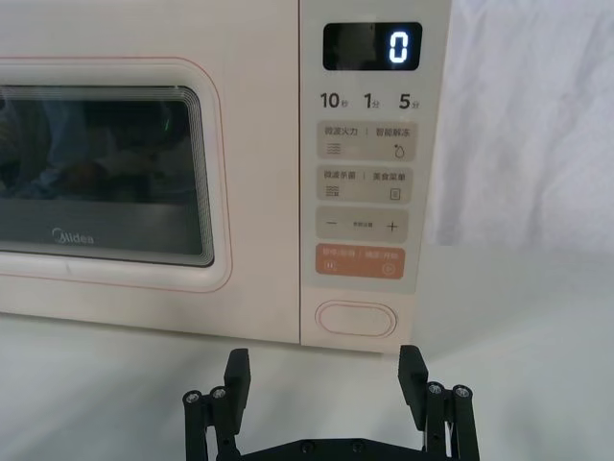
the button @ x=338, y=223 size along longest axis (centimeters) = 6
